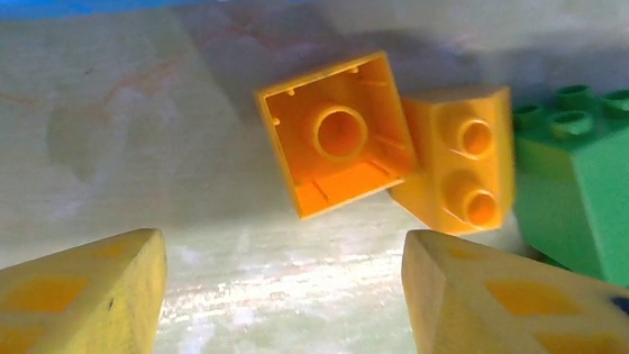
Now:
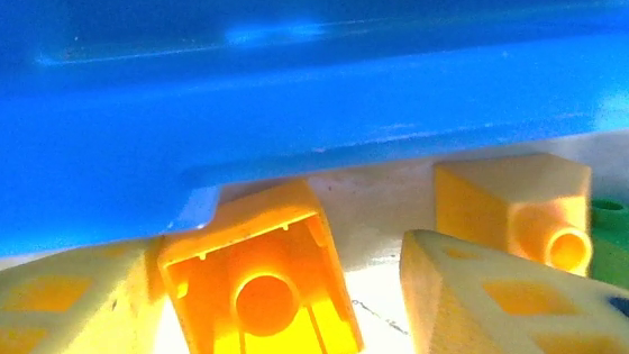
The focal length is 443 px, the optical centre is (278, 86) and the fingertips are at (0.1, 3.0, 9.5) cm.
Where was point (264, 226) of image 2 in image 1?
[339, 67]
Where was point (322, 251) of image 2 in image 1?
[385, 89]
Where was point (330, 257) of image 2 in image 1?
[392, 93]
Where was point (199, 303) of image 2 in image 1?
[287, 134]
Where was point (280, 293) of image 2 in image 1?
[349, 128]
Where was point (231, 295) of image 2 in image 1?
[314, 125]
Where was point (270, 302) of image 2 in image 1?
[341, 136]
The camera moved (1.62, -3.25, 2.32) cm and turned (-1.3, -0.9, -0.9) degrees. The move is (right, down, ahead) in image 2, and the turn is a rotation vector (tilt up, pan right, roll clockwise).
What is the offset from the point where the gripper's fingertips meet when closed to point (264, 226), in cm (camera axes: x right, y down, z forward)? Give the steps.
Same point in image 1: (339, 67)
Lens distortion: small
With the camera's turn undone = (339, 67) rotated by (1.3, 0.9, 0.9) degrees = (347, 58)
Parallax in y = 58 - 226 = -168 px
Pixels from centre = 58 - 86 = -28 px
Depth = (focal length × move down - pixels from centre × move ahead) / parallax = (443 × (-3.25) - (-28) × 2.32) / (-168) = (-1439.75 - (-64.96)) / (-168) = -1374.79 / (-168) = 8.2 cm
Right of the camera = (x - centre x) × depth / focal length = (264 - 278) × 8.2 / 443 = -0.3 cm
Down from the camera = (y - centre y) × depth / focal length = (226 - 86) × 8.2 / 443 = 2.6 cm
From the fingertips = (right, down, depth) - fingertips = (-0.3, 2.6, 8.2) - (0.1, 3.0, 9.5) = (-0.4, -0.4, -1.3) cm
Between the fingers? yes
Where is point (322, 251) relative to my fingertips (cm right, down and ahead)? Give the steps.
Same point in image 1: (385, 89)
Lens distortion: small
With the camera's turn undone = (385, 89) rotated by (1.3, 0.9, 0.9) degrees = (392, 81)
Parallax in y = 81 - 251 = -170 px
Pixels from centre = 81 - 86 = -5 px
Depth = (focal length × move down - pixels from centre × move ahead) / parallax = (443 × (-3.25) - (-5) × 2.32) / (-170) = (-1439.75 - (-11.6)) / (-170) = -1428.15 / (-170) = 8.4 cm
Right of the camera = (x - centre x) × depth / focal length = (322 - 278) × 8.4 / 443 = 0.8 cm
Down from the camera = (y - centre y) × depth / focal length = (251 - 86) × 8.4 / 443 = 3.1 cm
From the fingertips = (right, down, depth) - fingertips = (0.8, 3.1, 8.4) - (0.1, 3.0, 9.5) = (0.7, 0.1, -1.1) cm
Between the fingers? yes
